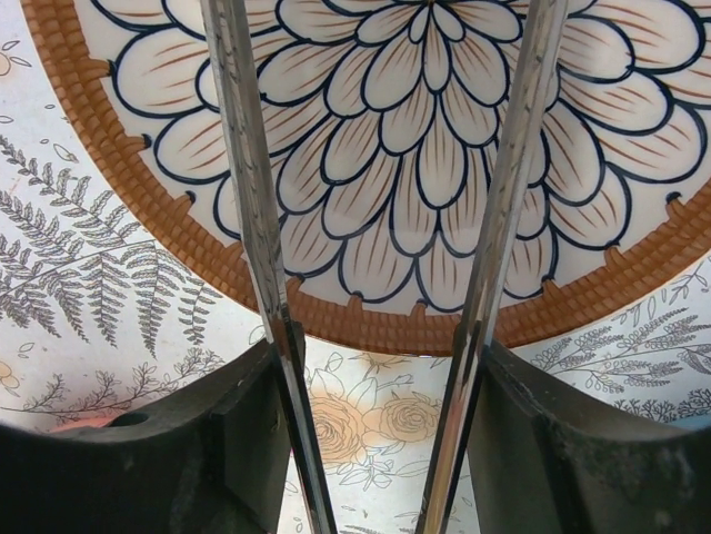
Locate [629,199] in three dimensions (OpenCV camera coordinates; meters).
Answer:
(0.083, -0.020, 0.141)

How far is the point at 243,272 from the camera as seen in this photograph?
0.16m

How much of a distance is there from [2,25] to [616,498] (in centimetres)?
21.3

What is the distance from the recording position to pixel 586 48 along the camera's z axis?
13.6 centimetres

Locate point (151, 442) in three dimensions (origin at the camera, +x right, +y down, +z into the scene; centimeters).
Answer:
(-2.5, 2.1, 6.0)

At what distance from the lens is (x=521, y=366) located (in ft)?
0.33

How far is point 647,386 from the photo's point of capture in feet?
0.63

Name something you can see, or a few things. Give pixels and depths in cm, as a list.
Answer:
- patterned dish (428, 156): 15.6 cm

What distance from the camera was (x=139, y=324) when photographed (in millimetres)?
211

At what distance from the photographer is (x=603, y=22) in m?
0.13

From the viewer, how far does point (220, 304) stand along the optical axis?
0.20 metres

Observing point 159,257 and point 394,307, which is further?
point 159,257

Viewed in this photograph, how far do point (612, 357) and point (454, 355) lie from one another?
83mm

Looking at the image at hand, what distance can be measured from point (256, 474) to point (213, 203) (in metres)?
0.09

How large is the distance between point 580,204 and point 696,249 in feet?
0.11

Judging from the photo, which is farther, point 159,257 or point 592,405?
point 159,257

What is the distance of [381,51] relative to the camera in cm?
14.5

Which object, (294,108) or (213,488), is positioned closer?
(213,488)
